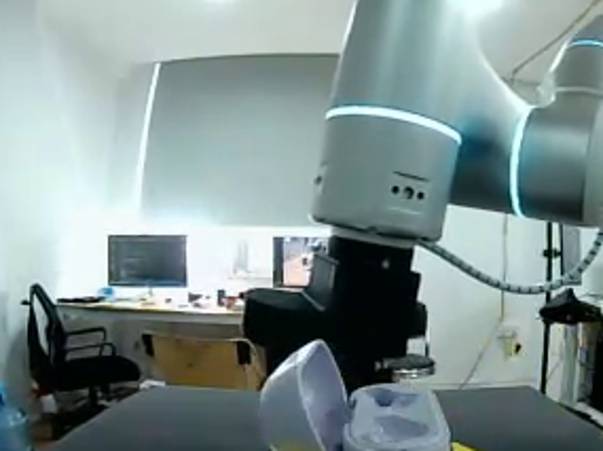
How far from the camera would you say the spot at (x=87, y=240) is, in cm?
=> 286.1 cm, roughly.
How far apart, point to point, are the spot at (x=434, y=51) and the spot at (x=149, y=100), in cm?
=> It comes to 327.6 cm.
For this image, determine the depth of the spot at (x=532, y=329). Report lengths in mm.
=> Maybe 2657 mm.
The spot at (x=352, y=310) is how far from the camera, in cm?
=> I'd say 28.3 cm.
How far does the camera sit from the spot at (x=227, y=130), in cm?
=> That's 306.1 cm.
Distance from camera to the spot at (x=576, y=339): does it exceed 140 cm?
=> Yes.
